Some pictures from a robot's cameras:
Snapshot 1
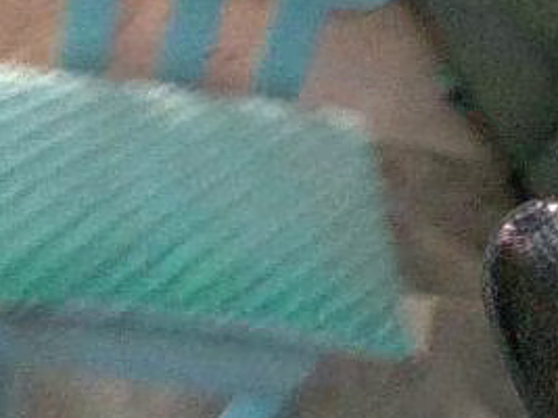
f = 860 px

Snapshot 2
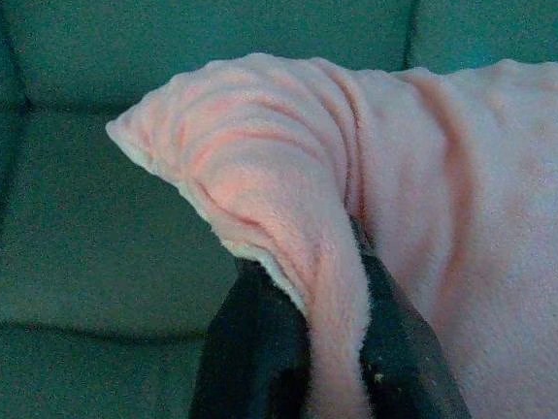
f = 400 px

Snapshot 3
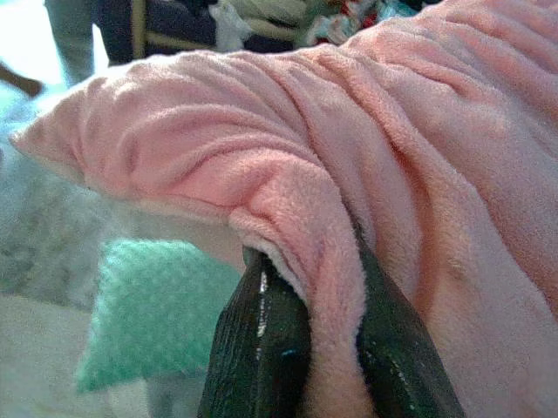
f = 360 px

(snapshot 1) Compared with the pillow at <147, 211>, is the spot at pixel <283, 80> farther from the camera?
Yes
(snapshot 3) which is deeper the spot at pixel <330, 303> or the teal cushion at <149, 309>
The teal cushion at <149, 309> is the farther one.
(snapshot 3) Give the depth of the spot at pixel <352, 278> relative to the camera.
It's 62 mm away.
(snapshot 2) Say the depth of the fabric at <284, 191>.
Roughly 71 mm.
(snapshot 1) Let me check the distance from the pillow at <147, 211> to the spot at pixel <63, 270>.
Somewhere around 79 mm.
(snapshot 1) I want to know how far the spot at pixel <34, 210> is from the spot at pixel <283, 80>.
About 288 mm.
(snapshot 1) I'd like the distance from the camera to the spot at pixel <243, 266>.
Close to 637 mm.
